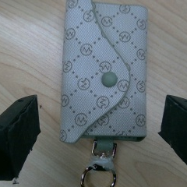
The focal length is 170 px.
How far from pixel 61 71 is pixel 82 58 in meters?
0.030

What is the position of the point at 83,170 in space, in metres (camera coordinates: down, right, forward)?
(0.062, -0.009, 0.135)

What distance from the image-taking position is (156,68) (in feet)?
0.478

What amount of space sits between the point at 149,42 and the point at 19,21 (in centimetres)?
11.3

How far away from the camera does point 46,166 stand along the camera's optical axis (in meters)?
0.134

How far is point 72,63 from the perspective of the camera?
0.388 feet

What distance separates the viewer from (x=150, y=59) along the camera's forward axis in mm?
146

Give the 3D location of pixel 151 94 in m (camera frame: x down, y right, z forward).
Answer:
(0.001, 0.048, 0.144)

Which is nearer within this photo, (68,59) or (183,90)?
(68,59)

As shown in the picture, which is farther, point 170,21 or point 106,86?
point 170,21

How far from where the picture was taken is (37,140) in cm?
13.5

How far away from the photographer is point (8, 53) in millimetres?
139

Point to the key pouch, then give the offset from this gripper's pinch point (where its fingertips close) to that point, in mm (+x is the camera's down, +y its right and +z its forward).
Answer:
(104, 74), offset (-19, 4, 3)

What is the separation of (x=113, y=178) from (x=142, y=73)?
3.31 inches

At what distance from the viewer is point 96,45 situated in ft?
0.385

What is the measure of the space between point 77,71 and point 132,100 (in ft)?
0.141

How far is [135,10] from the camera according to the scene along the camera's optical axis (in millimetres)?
131
